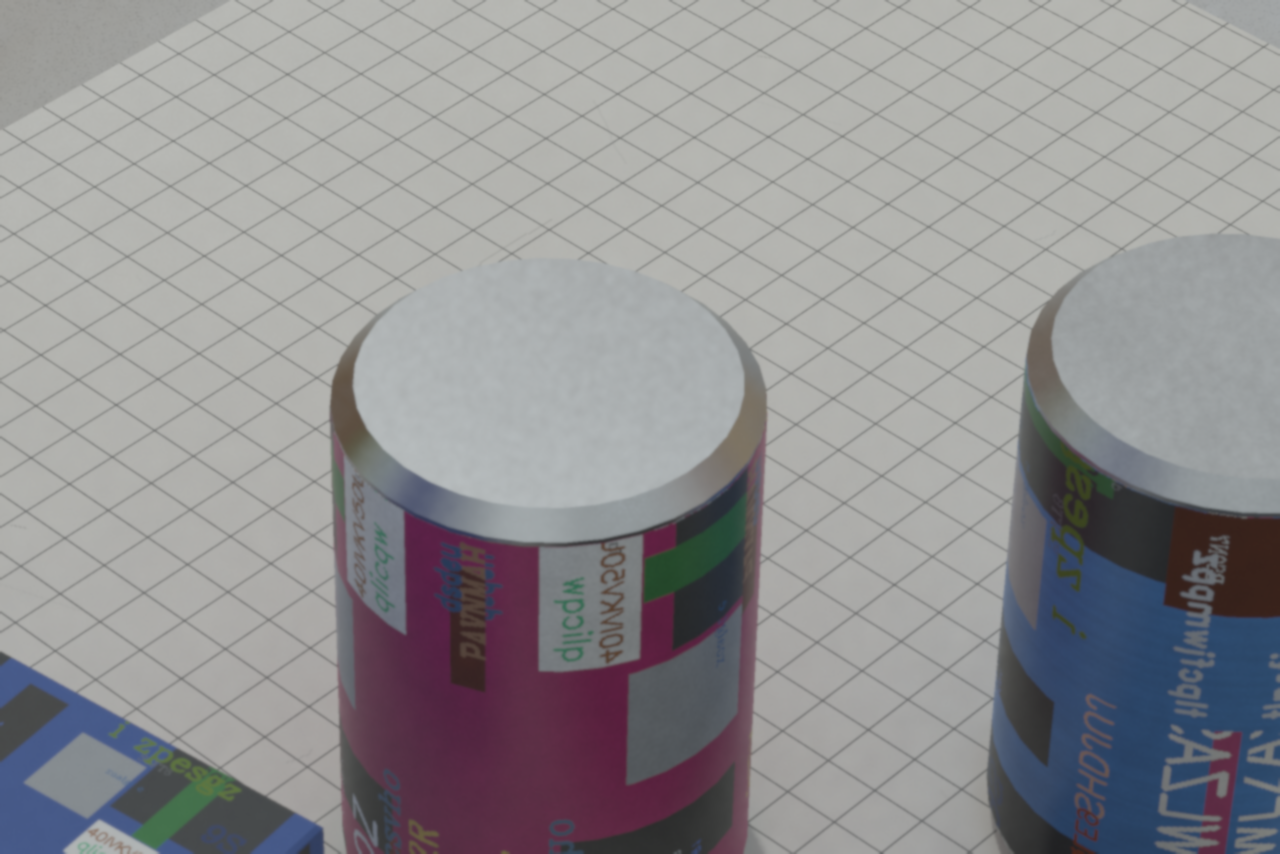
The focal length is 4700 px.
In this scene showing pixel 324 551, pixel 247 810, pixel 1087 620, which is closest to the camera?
pixel 247 810

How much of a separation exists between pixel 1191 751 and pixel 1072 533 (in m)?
0.046

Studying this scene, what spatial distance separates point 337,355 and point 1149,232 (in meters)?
0.177

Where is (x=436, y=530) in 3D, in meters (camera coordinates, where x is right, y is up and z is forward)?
(-0.033, -0.017, 0.771)

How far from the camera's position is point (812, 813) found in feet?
2.854

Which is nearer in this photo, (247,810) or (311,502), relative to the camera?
(247,810)

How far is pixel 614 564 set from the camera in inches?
30.40

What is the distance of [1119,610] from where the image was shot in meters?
0.798

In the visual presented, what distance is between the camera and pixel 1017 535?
2.693 ft

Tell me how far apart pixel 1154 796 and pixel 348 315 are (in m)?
0.235

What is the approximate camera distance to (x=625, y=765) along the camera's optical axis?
803 mm

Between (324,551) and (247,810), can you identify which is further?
(324,551)

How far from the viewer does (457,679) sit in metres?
0.791

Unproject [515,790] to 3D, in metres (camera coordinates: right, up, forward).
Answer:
(-0.021, -0.062, 0.804)

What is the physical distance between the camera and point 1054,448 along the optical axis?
79.3cm

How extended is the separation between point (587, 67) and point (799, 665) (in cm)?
19.8

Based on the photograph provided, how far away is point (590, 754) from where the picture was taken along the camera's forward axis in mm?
799

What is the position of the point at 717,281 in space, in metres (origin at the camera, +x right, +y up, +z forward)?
(0.016, 0.031, 0.990)

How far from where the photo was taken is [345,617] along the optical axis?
31.88 inches

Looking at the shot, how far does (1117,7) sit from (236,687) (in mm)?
294

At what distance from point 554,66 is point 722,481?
286 mm

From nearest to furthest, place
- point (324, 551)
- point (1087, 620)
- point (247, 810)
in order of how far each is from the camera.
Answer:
point (247, 810) < point (1087, 620) < point (324, 551)
